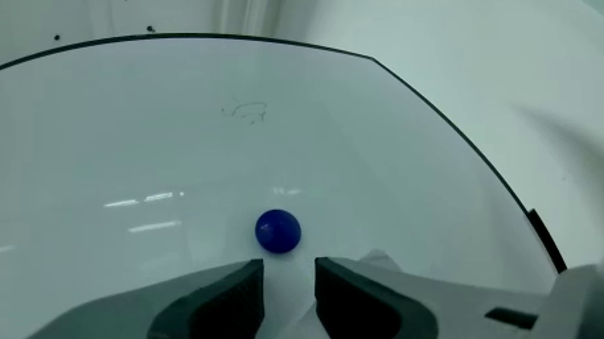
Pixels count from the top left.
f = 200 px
Question: 7 cm wide hole, the magnet at [276, 231] pass or not
(Y/N)
Answer: Y

Question: Along the viewing direction, how far away is the magnet at [276, 231], in cm?
Answer: 12.0

